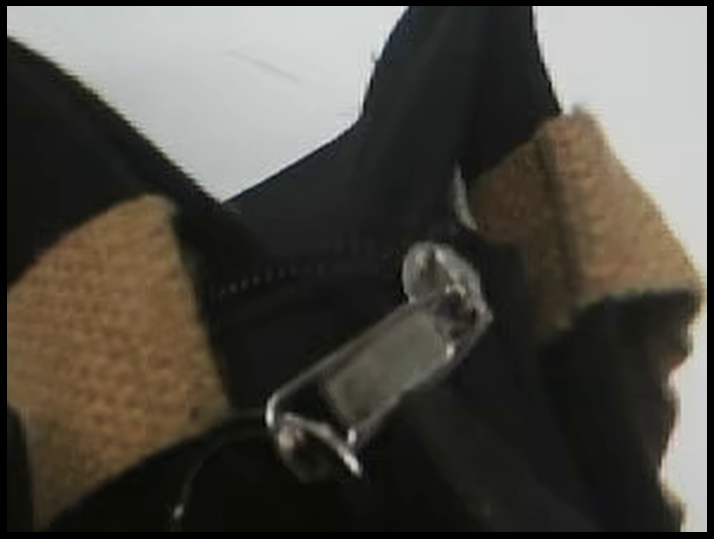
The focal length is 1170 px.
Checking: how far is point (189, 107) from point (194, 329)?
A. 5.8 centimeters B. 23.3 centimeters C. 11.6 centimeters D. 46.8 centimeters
B

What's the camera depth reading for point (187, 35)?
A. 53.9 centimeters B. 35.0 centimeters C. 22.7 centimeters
B

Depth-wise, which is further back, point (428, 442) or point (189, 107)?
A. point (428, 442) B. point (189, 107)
B

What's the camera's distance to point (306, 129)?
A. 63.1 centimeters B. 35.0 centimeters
B

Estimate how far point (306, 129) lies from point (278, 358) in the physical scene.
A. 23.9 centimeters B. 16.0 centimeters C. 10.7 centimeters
A

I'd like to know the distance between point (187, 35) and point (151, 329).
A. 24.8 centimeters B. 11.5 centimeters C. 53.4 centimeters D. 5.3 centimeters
A

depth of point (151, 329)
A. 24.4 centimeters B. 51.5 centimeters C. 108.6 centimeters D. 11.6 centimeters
D

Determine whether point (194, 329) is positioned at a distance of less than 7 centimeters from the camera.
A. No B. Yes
A

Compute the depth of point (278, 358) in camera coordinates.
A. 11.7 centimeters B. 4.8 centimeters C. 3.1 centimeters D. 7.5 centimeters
A

